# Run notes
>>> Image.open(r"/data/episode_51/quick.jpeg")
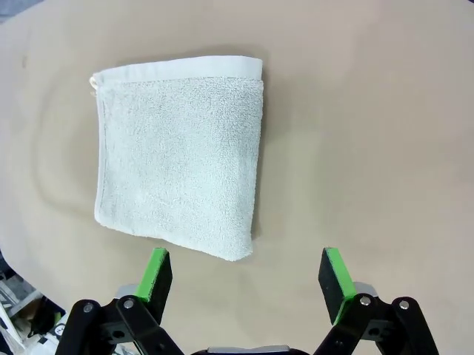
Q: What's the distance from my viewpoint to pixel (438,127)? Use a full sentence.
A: The camera depth at pixel (438,127) is 18.5 cm.
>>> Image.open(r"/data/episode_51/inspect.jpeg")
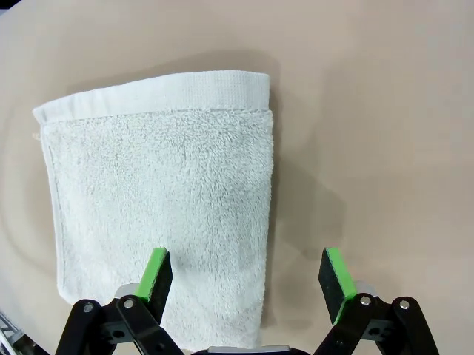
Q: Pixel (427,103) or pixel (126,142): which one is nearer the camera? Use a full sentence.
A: Of pixel (427,103) and pixel (126,142), nearest the camera position is pixel (427,103).
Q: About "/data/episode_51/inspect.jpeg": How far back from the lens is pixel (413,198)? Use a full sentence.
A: The range from the camera to pixel (413,198) is 12.9 cm.
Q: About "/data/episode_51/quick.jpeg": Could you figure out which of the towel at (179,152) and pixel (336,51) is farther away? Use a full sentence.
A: Comparing the towel at (179,152) with pixel (336,51), the object at greater depth is the towel at (179,152).
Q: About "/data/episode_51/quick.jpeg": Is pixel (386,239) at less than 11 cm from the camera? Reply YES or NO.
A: NO.
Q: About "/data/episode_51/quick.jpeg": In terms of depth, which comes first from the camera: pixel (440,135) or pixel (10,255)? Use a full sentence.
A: The nearer to the camera, of pixel (440,135) and pixel (10,255), is pixel (440,135).
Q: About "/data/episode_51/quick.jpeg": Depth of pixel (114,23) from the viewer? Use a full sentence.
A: The z-distance from the camera to pixel (114,23) is 24.5 cm.
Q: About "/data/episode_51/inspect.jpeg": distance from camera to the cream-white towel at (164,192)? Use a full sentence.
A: The cream-white towel at (164,192) lies at roughly 14.9 cm from the camera.
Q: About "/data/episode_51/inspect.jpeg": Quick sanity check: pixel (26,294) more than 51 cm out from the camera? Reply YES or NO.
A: NO.
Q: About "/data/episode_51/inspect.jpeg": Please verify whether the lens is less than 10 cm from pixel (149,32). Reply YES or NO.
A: NO.
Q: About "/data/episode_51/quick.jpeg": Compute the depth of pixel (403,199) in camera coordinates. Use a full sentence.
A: The z-distance from the camera to pixel (403,199) is 21.2 cm.
